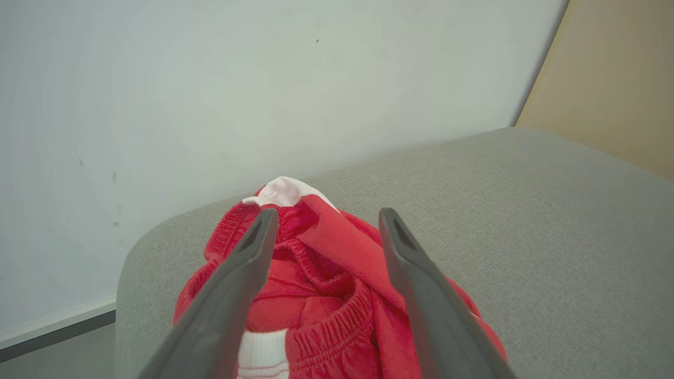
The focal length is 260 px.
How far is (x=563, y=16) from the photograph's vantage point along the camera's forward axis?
64.2 centimetres

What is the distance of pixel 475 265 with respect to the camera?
259 millimetres

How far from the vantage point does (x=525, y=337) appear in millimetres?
203

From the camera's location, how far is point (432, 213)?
318 millimetres

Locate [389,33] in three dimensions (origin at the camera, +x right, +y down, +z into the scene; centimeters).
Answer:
(10.3, -34.1, 48.3)

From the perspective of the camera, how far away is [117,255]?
1.591 ft

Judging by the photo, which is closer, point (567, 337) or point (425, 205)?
point (567, 337)

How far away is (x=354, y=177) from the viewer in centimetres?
37.7

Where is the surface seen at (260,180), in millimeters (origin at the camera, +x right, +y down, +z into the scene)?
(-163, -61, 541)

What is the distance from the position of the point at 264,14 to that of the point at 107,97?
10.25 inches

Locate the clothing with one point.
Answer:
(326, 294)

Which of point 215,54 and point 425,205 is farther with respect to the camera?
point 215,54

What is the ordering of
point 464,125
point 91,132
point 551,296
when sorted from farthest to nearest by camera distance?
point 464,125 → point 91,132 → point 551,296

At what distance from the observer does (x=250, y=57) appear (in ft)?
1.325

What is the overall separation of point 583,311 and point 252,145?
0.526 m

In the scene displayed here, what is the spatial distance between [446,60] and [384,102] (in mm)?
183

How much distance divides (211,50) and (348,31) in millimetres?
237

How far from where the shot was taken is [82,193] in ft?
1.311
